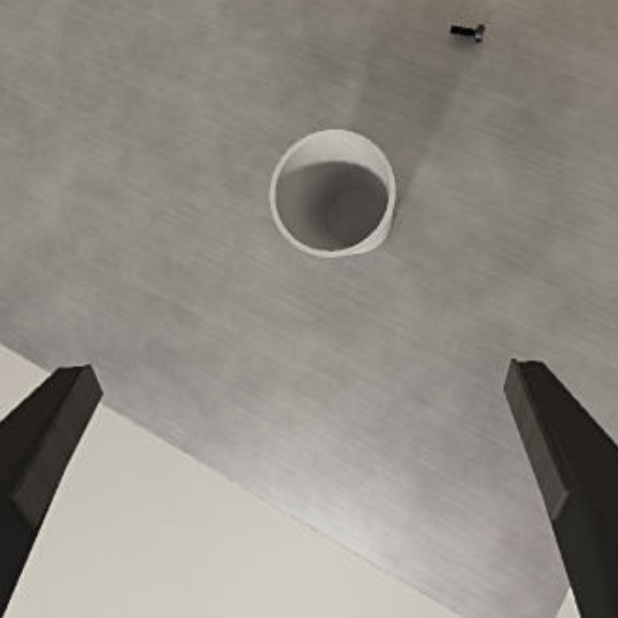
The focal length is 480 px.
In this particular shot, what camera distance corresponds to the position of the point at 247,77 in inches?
13.92

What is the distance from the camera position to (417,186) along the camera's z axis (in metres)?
0.32

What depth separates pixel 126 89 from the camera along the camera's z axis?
0.38m

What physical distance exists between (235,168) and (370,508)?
0.26 m

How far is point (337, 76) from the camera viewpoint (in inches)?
13.22

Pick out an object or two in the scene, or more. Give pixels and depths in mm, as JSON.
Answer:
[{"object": "cup", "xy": [333, 194], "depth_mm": 326}, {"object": "bolt", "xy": [470, 32], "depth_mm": 304}]

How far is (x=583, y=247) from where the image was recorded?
0.978 ft

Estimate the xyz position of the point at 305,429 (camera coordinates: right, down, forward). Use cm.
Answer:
(-0.2, 8.3, 35.0)

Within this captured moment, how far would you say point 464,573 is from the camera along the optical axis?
0.33 m

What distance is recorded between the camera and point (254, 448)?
1.180 feet

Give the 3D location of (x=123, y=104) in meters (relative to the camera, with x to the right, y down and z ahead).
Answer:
(-0.147, -0.164, 0.380)

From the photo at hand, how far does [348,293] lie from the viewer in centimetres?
33.9
